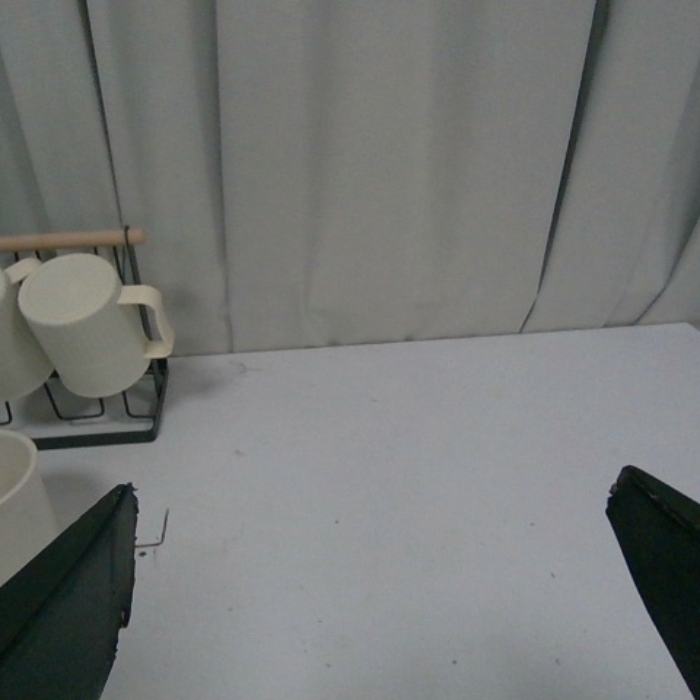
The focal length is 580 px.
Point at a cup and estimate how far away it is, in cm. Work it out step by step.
Location: (76, 305)
Endpoints: (62, 256), (136, 380)
Apparent size = √((136 - 62)² + (380 - 256)²) = 144 px
Physical size ≈ 11.6 cm
Depth = focal length · physical size / apparent size = 580 · 11.6 / 144 = 46.7 cm
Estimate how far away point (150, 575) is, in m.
0.401
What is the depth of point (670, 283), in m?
0.659
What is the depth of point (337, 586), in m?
0.389
